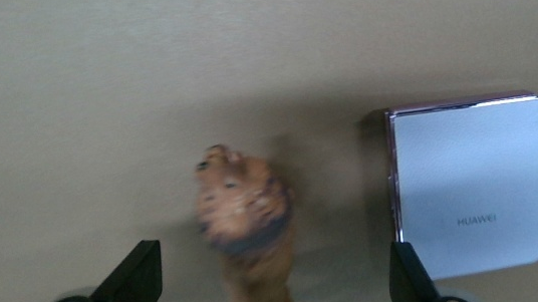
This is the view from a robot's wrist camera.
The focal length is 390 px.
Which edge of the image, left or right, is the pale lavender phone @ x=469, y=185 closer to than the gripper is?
right
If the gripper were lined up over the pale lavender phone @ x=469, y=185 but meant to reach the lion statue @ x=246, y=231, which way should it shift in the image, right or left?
left
